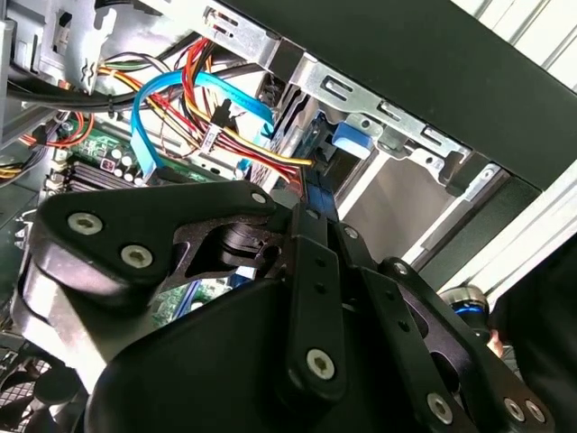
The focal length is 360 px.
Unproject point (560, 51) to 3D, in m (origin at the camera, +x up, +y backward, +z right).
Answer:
(0.134, -0.290, 0.225)

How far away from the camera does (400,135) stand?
16.1 centimetres

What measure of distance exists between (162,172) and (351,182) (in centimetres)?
9.2

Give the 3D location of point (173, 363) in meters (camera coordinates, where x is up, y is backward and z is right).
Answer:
(-0.025, -0.060, -0.019)

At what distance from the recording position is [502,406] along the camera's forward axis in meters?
0.08

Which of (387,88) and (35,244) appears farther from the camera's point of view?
(387,88)

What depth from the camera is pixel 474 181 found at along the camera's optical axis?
0.525 feet

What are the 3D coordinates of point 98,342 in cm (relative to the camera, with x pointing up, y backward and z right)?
(-2.3, -6.4, -3.4)

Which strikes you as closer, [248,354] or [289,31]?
[248,354]

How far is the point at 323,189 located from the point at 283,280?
68 mm

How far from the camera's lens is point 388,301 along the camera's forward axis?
0.09 meters

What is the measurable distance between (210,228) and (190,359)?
0.04 metres

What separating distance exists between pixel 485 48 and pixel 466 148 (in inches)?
1.59

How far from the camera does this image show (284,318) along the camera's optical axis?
7.7 cm

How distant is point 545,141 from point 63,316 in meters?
0.17

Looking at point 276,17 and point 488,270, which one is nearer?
point 276,17

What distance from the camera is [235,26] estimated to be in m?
0.12

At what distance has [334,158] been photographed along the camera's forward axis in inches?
6.54

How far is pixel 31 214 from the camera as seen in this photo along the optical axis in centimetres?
31.5

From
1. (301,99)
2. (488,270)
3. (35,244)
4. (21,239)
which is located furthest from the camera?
(488,270)

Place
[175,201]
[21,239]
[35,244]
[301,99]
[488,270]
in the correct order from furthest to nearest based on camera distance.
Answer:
[488,270] → [21,239] → [301,99] → [175,201] → [35,244]

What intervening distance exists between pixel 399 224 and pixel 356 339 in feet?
0.54

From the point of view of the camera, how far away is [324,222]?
123 mm
